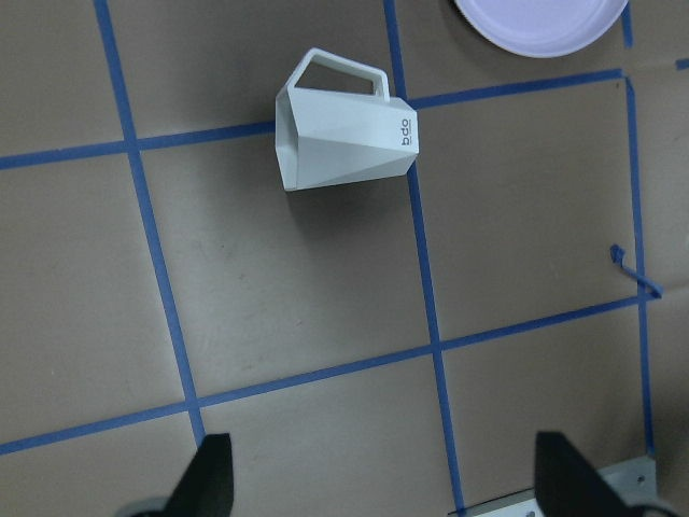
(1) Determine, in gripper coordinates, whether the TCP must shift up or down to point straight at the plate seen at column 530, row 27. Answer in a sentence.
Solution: In the gripper's frame, the vertical direction toward the plate seen at column 530, row 27 is up.
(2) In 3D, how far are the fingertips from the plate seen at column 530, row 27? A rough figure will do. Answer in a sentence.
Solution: The gap from the gripper tips to the plate seen at column 530, row 27 is around 17 in.
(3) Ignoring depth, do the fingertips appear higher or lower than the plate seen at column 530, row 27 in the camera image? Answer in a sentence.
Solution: The fingertips are lower in the camera image.
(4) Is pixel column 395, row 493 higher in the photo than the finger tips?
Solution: No.
